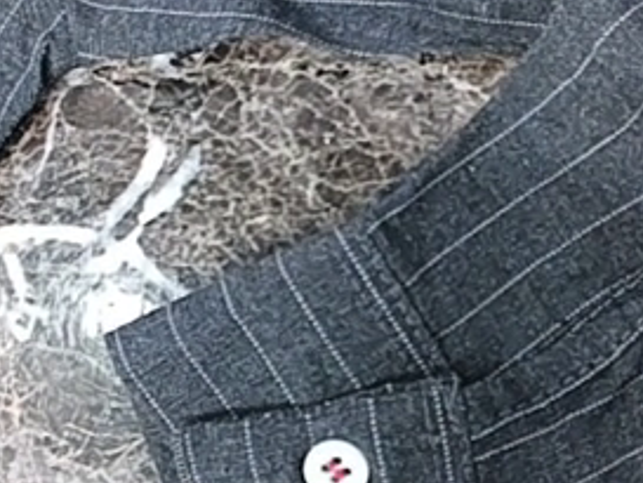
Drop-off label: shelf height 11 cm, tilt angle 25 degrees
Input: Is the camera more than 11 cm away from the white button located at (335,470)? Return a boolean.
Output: true
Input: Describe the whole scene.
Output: A dark grey-blue garment with thin white pinstripes lies on a brown and white surface with a veined, marble-like pattern. A cuff with a round button fastened by red thread is at the bottom, and a bright reflection shows on the surface at the left.
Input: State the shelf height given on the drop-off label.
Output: The shelf height is 11 cm.
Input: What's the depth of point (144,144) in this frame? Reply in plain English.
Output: Approximately 17.1 cm.
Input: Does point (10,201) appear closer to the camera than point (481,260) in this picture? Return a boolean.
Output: false
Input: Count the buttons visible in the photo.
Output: One button
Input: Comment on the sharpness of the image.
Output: Somewhat soft and low in resolution
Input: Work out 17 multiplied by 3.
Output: 51
